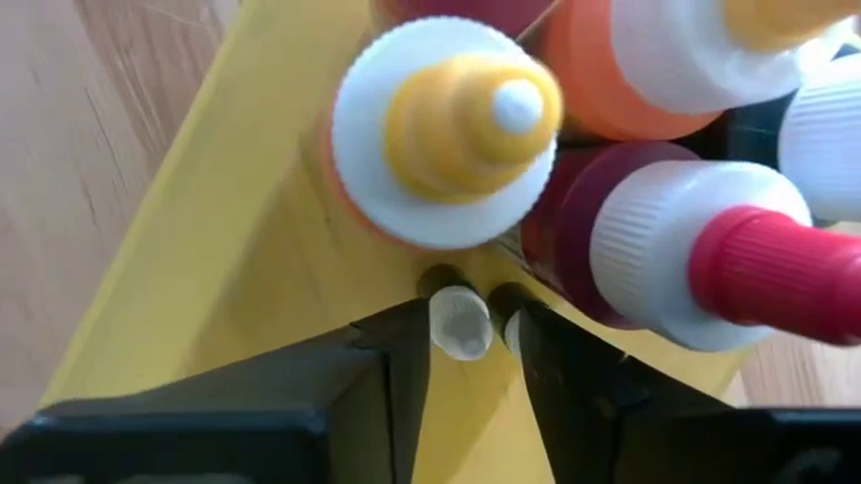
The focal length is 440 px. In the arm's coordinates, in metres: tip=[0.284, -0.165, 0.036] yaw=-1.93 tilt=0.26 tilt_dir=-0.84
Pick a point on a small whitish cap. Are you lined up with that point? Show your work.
Small whitish cap: at (460, 323)
Going straight down, the gripper lands at: (470, 303)
Offset right in the picture ≈ -0.003 m
Offset up in the picture ≈ -0.006 m
Picture right, in the arm's axes = (cos(yaw), sin(yaw)) = (cos(-1.93), sin(-1.93)) = (-0.352, -0.936)
Picture up, in the arm's axes = (-sin(yaw), cos(yaw)) = (0.936, -0.352)
Move = offset right × picture right + offset up × picture up = -0.003 × (-0.352, -0.936) + (-0.006) × (0.936, -0.352) = (-0.005, 0.005) m
New position = tip + move = (0.284, -0.165) + (-0.005, 0.005) = (0.279, -0.160) m
Distance to move = √((-0.005)² + 0.005²) = 0.007 m
Lined up (within 0.02 m)? 0.007 < 0.02, so yes
